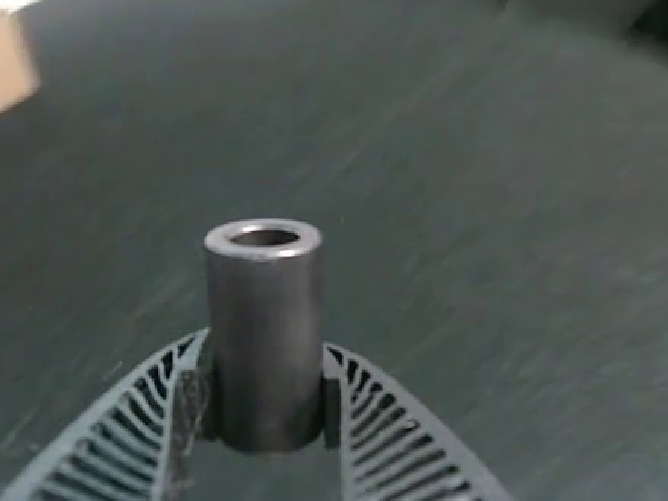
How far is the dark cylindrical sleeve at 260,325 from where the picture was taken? It's 11.4 centimetres away.
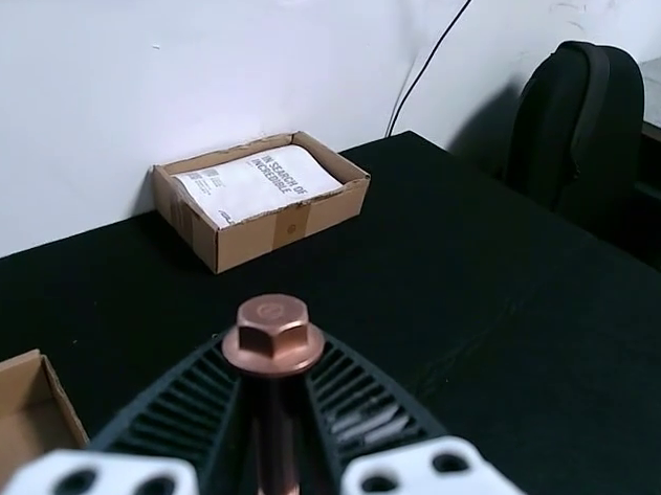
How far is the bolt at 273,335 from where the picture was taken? It's 10.3 centimetres away.
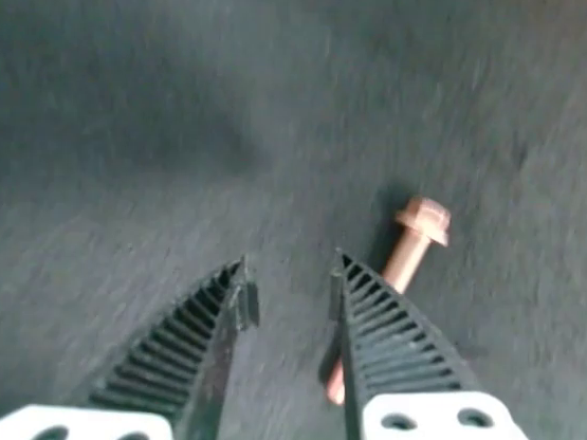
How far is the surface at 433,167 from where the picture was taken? It's 17.1 centimetres away.
